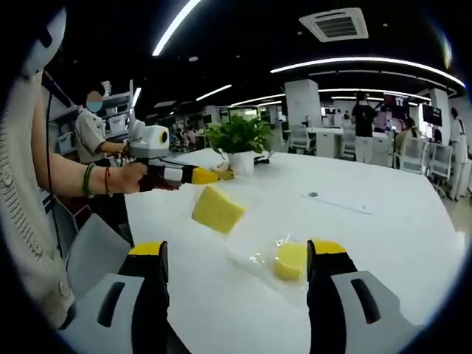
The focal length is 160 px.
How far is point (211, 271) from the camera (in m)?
0.292
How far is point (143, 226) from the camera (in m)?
0.475
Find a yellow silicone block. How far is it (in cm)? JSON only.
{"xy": [214, 212], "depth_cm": 27.4}
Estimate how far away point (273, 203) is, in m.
0.545
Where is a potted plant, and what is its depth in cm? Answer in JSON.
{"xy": [240, 136], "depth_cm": 77.7}
